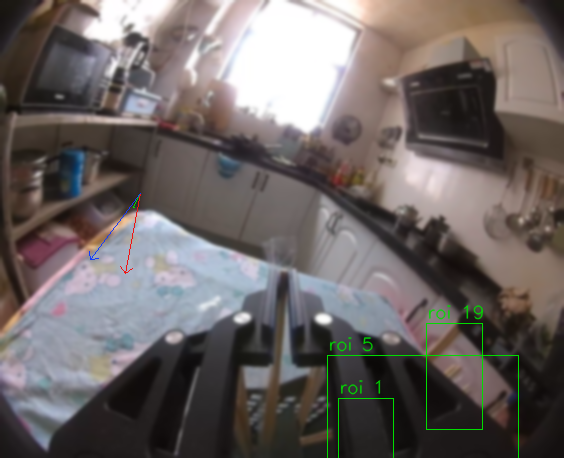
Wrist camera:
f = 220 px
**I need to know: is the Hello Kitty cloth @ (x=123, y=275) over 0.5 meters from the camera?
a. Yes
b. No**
b

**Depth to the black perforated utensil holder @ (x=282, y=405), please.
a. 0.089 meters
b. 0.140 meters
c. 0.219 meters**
b

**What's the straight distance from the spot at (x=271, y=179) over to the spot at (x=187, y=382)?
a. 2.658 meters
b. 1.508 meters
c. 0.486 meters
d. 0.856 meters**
b

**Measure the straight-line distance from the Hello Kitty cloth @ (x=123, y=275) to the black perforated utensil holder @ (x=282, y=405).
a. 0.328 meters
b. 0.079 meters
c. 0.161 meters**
a

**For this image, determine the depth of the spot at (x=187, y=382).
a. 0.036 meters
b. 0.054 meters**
b

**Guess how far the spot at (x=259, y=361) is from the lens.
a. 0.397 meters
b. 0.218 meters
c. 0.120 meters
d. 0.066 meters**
d

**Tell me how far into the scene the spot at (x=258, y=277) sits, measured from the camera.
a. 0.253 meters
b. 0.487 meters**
b

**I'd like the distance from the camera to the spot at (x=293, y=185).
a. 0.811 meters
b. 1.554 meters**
b

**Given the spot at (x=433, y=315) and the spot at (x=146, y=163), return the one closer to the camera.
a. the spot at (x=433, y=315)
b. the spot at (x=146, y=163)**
a

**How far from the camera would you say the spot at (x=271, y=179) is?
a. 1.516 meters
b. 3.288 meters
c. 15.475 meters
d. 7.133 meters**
a

